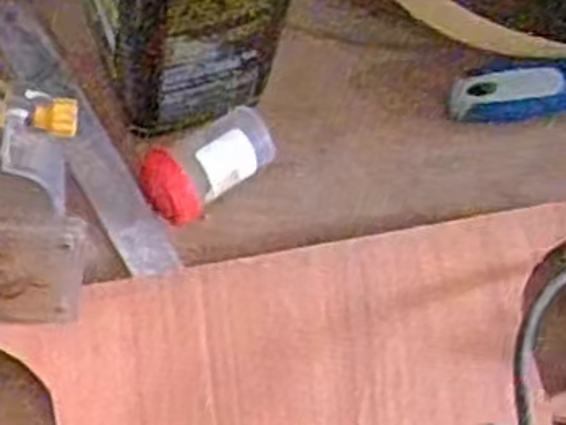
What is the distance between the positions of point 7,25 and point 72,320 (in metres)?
0.193

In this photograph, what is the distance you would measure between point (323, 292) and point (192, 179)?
0.096 metres

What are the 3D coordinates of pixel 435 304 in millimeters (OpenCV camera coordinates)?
(82, 51, 580)

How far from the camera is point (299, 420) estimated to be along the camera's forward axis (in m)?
0.548

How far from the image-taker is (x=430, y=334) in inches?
22.66

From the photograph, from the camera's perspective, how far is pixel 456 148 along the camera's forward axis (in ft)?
2.066

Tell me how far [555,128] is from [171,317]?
0.836ft

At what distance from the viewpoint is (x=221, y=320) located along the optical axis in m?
0.561

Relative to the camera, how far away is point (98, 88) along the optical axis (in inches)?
24.21

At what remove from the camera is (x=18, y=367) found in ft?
1.778

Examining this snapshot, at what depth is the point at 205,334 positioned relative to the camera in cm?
55.7

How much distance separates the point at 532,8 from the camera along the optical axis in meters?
0.615

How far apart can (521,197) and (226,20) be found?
0.218 meters

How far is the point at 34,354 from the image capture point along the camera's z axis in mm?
543

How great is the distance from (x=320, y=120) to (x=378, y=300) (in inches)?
4.67

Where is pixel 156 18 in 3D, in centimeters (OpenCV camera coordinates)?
(-5.9, -8.8, 47.6)

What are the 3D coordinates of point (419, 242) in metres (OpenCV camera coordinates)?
(0.075, 0.018, 0.595)

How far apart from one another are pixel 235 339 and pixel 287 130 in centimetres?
13.5
